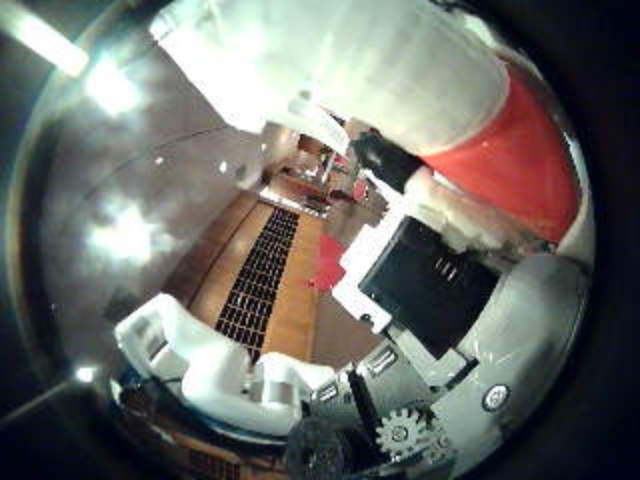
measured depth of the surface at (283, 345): 7 ft
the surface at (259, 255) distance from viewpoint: 11 ft
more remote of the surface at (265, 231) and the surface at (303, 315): the surface at (265, 231)
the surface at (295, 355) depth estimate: 7 ft
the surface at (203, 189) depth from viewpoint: 8 ft
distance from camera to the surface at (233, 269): 9 ft
